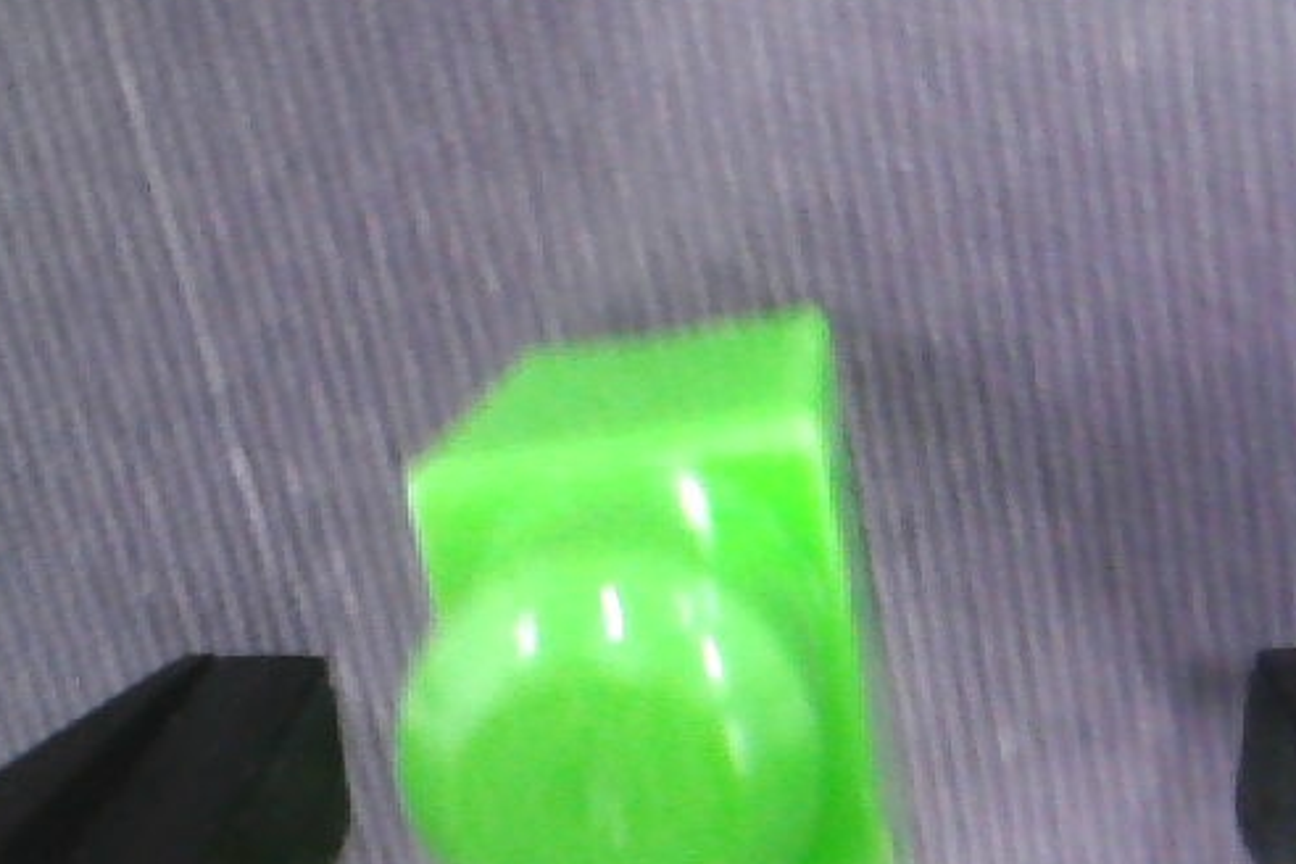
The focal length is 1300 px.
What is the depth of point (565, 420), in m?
0.092
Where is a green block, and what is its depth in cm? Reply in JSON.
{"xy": [659, 688], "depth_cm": 7.2}
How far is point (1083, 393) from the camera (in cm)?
11.6
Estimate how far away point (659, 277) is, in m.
0.114
